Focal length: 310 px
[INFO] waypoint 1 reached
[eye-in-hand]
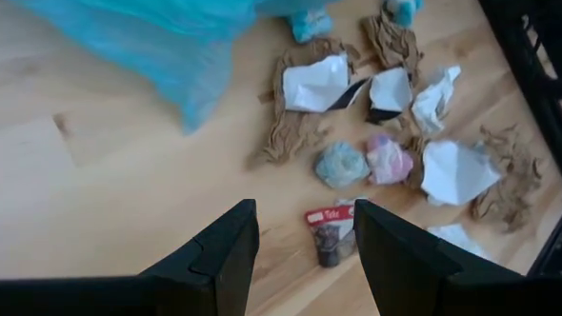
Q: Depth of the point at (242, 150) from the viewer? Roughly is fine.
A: 272 millimeters
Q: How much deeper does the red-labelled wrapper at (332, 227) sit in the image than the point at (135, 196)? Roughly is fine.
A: 60 millimeters
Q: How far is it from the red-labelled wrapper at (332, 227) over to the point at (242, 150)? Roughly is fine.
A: 109 millimeters
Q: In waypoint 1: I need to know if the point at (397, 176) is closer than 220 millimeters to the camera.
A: Nope
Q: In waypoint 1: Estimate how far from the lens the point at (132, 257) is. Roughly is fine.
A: 214 millimeters
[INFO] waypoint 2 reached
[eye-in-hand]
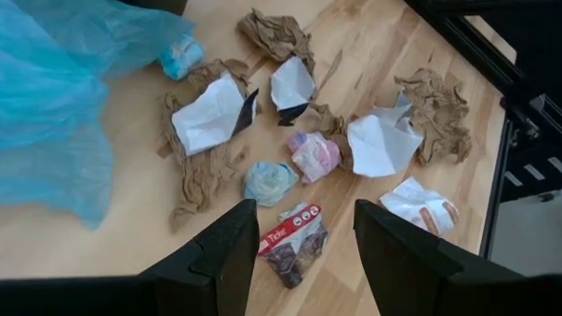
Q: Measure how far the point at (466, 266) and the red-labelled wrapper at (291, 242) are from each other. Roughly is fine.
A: 233 millimeters
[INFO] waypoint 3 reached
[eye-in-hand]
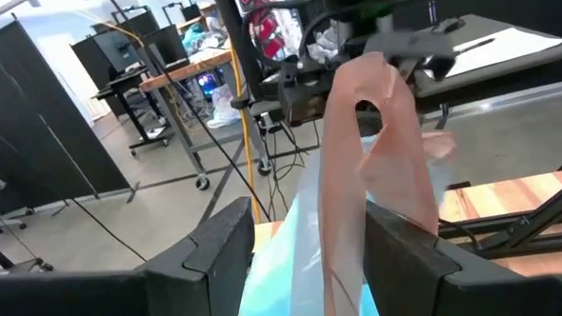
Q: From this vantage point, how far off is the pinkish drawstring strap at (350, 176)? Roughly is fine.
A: 97 millimeters
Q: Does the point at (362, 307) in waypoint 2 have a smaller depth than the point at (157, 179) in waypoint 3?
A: Yep
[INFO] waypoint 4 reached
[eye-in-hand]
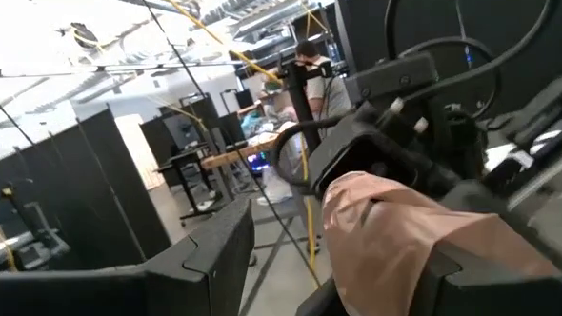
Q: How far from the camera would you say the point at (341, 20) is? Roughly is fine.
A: 730 millimeters
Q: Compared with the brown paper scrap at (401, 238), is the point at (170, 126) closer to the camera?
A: Nope
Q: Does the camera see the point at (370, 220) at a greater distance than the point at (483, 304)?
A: Yep
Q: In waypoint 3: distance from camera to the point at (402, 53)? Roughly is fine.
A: 190 millimeters
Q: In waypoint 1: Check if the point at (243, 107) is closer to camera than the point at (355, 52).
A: Yep
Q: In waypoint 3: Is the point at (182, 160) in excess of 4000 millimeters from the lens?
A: Nope
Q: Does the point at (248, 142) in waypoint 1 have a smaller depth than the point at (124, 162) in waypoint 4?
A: Yep
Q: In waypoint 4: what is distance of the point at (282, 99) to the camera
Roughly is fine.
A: 2880 millimeters
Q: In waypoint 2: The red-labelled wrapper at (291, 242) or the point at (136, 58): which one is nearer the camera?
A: The point at (136, 58)
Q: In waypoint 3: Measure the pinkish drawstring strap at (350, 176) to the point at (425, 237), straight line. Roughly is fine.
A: 30 millimeters
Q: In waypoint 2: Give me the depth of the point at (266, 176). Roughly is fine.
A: 278 millimeters
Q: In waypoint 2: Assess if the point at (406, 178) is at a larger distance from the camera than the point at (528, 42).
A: Nope
